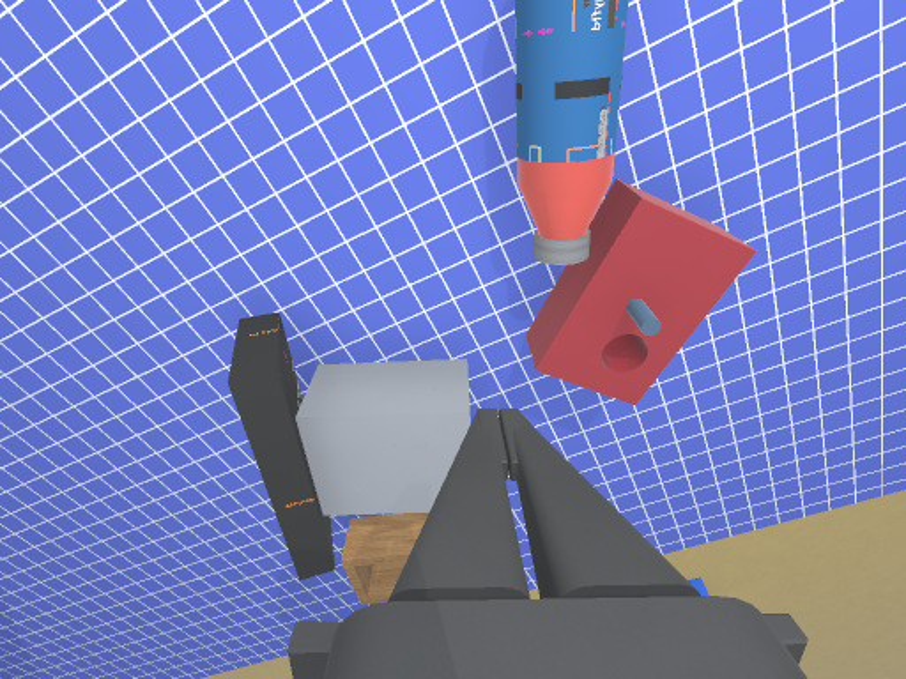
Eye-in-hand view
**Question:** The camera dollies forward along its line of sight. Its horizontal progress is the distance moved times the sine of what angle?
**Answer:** ~31°

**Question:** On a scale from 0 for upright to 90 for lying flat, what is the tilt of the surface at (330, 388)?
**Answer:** ~0°

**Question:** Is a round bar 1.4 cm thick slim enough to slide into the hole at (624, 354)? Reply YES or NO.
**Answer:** YES

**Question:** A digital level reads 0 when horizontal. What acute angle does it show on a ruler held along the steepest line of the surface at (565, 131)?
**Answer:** ~12°

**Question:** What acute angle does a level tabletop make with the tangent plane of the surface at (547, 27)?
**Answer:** ~34°

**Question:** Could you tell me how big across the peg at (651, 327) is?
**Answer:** ~1.0 cm

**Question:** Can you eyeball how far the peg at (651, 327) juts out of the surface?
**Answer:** ~2.4 cm

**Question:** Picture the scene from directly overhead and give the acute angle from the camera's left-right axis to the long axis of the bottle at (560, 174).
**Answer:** ~85°

